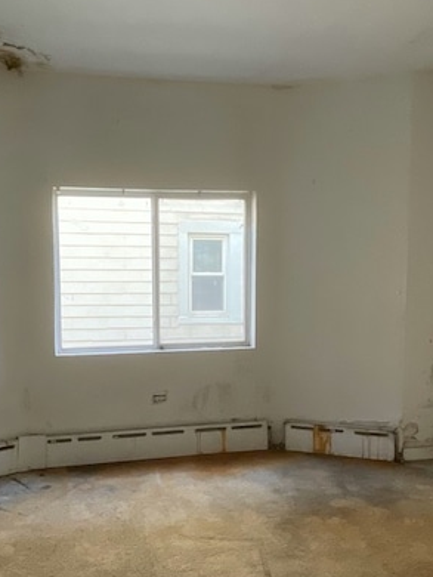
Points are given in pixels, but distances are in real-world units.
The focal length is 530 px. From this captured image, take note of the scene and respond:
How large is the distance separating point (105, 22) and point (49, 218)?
4.09ft

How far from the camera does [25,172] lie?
3467 mm

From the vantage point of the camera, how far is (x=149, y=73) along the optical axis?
143 inches

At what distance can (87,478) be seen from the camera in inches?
130

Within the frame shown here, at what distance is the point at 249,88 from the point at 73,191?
1459 mm

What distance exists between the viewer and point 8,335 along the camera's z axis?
3408 millimetres

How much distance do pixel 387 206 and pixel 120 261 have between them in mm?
1904

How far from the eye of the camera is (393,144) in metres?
3.79

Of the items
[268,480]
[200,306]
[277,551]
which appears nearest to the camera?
[277,551]

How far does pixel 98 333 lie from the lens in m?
3.74

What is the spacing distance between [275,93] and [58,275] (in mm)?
2031

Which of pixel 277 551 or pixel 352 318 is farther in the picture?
pixel 352 318

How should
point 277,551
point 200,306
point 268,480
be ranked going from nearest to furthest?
1. point 277,551
2. point 268,480
3. point 200,306

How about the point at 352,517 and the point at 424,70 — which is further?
the point at 424,70

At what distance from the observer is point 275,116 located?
13.0 ft

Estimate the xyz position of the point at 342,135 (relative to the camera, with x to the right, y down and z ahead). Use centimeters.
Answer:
(87, -106, 389)

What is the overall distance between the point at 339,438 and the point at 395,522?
1.08 m

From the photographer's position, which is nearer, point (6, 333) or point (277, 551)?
point (277, 551)

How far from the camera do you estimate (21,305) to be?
3.45m

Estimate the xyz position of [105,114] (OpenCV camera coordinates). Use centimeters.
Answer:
(-77, -116, 364)

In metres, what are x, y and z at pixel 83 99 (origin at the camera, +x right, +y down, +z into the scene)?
(-0.91, -1.25, 3.60)

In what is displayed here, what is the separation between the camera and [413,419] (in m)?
3.77

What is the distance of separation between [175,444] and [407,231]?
2.20m
